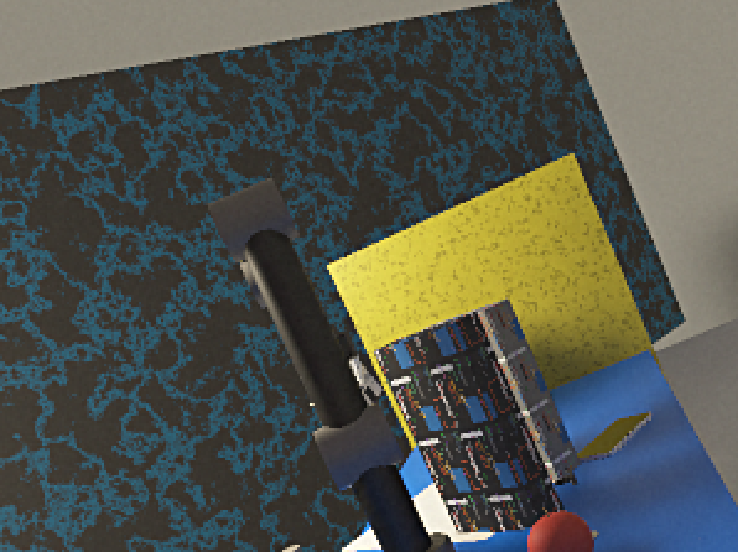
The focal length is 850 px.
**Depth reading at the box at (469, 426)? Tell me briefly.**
The depth of the box at (469, 426) is 110 cm.

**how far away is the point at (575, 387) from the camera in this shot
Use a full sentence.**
The distance from the camera to the point at (575, 387) is 180 cm.

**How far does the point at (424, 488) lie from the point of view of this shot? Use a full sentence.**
The z-distance from the camera to the point at (424, 488) is 154 cm.

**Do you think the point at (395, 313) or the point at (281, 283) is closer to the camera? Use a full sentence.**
For the point at (395, 313) versus the point at (281, 283), closer to the camera is the point at (281, 283).

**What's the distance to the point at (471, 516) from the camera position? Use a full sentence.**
From where the picture was taken, the point at (471, 516) is about 116 cm away.

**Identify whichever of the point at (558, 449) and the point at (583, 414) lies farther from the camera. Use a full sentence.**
Between the point at (583, 414) and the point at (558, 449), the one that lies farther from the camera is the point at (583, 414).

